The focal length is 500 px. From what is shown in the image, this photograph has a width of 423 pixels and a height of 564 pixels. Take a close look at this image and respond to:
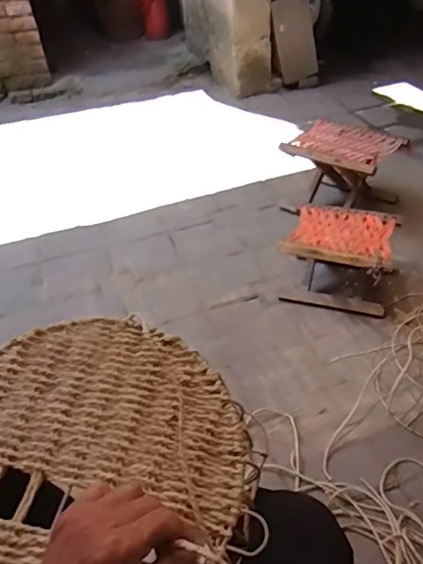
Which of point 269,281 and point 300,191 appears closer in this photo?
point 269,281

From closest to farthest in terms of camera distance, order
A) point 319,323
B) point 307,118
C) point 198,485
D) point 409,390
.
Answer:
point 198,485 < point 409,390 < point 319,323 < point 307,118

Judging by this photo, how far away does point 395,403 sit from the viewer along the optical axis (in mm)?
1078

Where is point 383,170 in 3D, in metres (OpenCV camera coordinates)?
(0.641, -0.413, 1.847)

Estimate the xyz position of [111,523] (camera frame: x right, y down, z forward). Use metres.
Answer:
(-0.067, 0.161, 0.336)

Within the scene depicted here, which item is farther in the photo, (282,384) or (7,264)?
(7,264)

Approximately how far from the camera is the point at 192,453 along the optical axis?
423mm

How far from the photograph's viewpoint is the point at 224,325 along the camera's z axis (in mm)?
1341

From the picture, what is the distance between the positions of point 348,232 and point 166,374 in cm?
94.8

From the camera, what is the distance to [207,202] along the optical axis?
178.4 cm

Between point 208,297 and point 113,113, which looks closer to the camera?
point 208,297

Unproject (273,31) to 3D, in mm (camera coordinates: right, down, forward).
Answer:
(306, -1216, 2471)

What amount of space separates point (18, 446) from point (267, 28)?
8.150 feet

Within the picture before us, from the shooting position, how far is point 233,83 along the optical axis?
8.510 ft

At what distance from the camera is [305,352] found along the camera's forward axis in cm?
124.3

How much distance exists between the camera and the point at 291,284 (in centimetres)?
141.1

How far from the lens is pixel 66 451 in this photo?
43.3 cm

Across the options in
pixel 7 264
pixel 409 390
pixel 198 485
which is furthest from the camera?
pixel 7 264

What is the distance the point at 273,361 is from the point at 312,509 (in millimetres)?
784

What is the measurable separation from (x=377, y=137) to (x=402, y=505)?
114.3 centimetres

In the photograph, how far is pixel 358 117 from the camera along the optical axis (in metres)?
2.399

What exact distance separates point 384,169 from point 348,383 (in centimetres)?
101.5

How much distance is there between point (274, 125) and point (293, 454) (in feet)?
5.729
